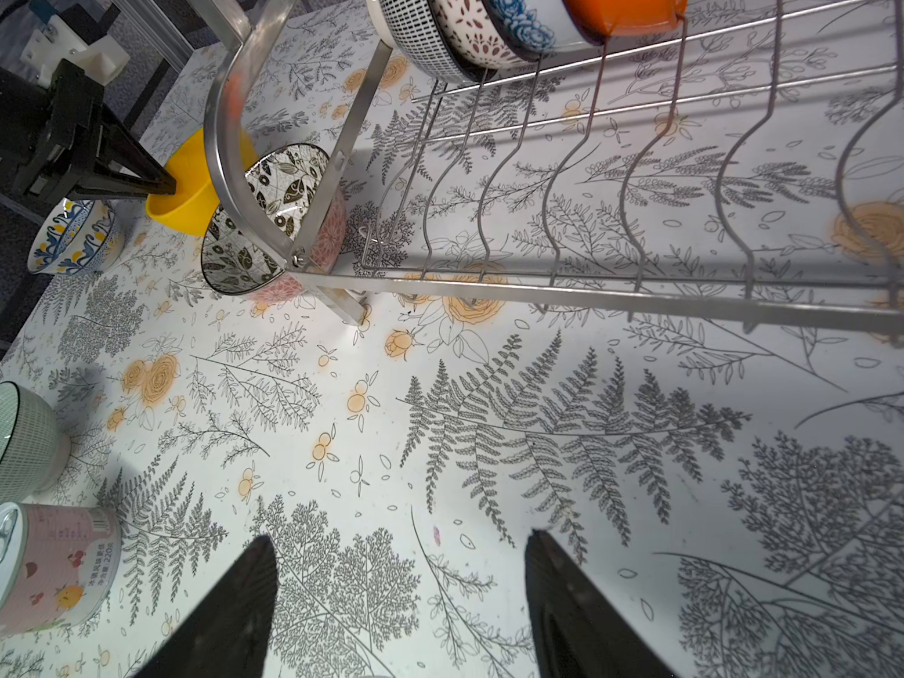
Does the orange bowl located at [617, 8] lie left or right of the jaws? Right.
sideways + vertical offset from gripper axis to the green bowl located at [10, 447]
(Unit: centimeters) Left by 30.5 cm, then down by 12.3 cm.
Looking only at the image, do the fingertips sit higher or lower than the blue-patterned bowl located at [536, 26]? Lower.
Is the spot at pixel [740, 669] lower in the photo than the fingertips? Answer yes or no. Yes.
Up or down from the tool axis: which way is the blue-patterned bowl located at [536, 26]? Up.
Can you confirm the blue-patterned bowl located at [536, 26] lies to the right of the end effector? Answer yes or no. Yes.
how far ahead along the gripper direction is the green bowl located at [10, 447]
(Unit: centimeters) 17.0 cm.
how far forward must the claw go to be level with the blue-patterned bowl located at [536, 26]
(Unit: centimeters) 16.6 cm.
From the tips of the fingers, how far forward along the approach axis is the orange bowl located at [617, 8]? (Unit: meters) 0.156 m.
